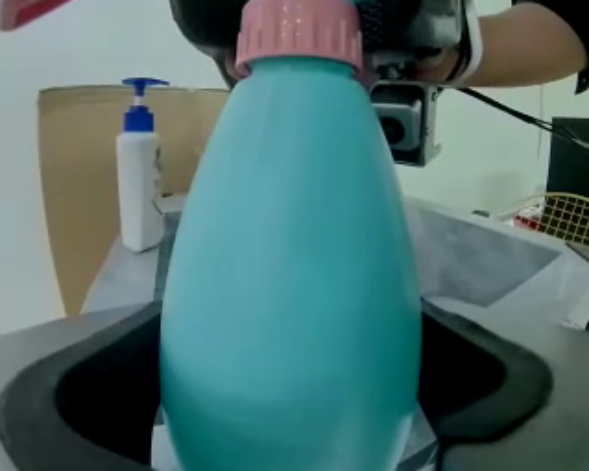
<question>Can the camera see the pink collar right now? Reply YES or NO.</question>
<answer>YES</answer>
<question>How far into the scene is the white pump bottle, counting from the camera, in centimetres? Not visible? Then just say 'None'.</question>
<answer>About 23.7 cm.</answer>
